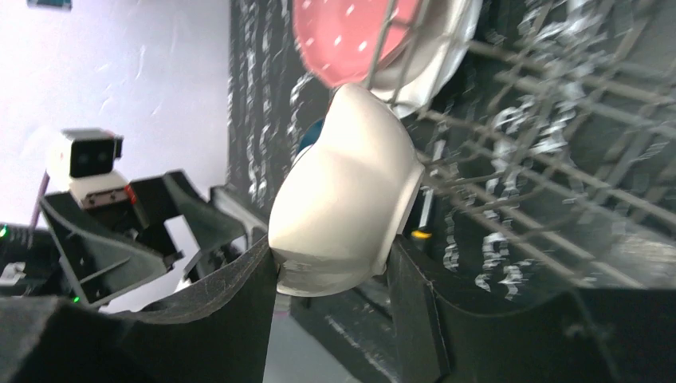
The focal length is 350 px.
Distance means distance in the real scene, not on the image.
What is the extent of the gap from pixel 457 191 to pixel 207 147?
2.022 ft

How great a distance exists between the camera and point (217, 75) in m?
0.74

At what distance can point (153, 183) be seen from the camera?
0.37 m

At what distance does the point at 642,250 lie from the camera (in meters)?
0.22

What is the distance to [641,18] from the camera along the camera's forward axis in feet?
0.68

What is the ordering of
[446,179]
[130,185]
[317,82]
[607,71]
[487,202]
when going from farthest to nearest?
[317,82], [130,185], [446,179], [487,202], [607,71]

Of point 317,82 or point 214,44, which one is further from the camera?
point 214,44

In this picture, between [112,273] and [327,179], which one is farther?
[112,273]

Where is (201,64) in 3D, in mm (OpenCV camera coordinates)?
(-284, -271, 711)

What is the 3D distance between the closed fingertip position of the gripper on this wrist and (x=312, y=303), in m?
0.42

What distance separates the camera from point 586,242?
244mm

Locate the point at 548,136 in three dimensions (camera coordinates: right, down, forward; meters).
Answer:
(0.156, -0.043, 0.254)

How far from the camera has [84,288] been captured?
0.896ft

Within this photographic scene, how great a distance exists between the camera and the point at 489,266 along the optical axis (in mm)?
303

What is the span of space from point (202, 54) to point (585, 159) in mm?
704

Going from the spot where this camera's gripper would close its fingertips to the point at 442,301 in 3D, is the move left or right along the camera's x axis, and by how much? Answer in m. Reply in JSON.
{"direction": "right", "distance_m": 0.024}

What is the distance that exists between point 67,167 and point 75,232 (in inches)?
2.96

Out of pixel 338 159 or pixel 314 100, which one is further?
pixel 314 100

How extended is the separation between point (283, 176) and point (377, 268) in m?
0.45

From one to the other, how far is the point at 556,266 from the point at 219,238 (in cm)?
30.7

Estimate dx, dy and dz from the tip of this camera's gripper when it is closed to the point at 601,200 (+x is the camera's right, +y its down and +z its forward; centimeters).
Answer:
(18.1, -1.5, 8.3)

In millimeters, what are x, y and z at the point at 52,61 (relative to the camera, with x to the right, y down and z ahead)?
(-475, -222, 567)

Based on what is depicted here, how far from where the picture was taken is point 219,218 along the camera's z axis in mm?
355

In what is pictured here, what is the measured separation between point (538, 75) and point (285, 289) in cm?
24.2

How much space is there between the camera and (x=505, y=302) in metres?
0.07

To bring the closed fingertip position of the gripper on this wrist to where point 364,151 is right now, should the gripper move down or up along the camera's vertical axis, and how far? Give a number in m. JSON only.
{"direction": "up", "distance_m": 0.035}

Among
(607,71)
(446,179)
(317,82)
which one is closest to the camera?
(607,71)
